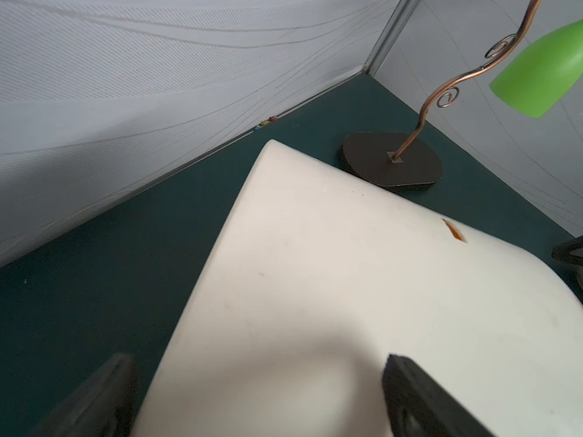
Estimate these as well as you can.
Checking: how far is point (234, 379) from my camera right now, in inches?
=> 3.4 inches
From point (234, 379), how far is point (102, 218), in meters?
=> 0.324 meters
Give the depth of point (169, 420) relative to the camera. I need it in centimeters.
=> 7.5 centimeters
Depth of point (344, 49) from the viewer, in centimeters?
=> 59.1 centimeters
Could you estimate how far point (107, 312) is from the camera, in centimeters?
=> 28.6 centimeters
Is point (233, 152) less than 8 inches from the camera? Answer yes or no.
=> No
